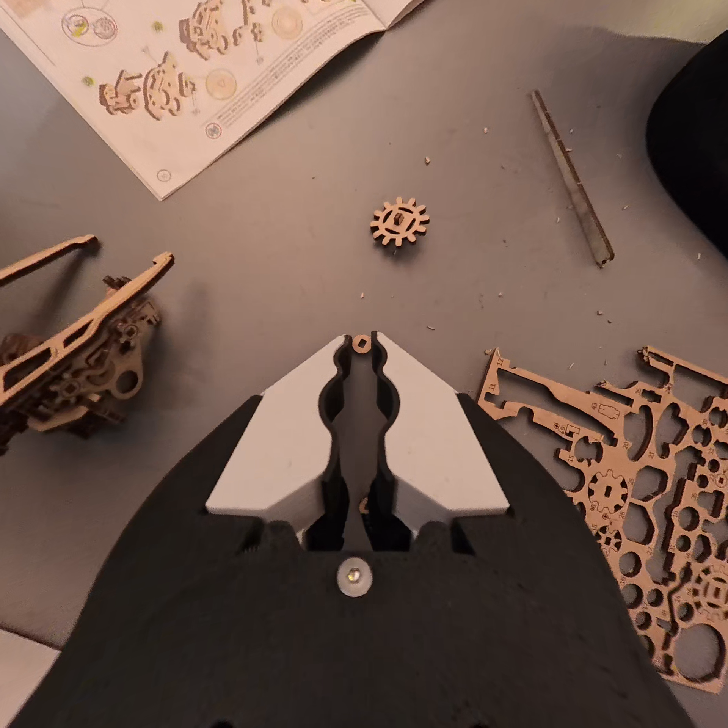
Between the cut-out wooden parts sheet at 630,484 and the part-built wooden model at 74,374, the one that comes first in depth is the part-built wooden model.
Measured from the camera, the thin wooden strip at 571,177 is 17 cm away.
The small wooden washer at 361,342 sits 16 cm from the camera.
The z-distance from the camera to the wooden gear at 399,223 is 15 cm.
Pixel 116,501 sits 14 cm from the camera.
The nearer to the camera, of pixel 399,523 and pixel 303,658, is pixel 303,658.
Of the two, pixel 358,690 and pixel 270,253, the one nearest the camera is pixel 358,690.
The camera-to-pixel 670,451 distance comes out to 17 cm.
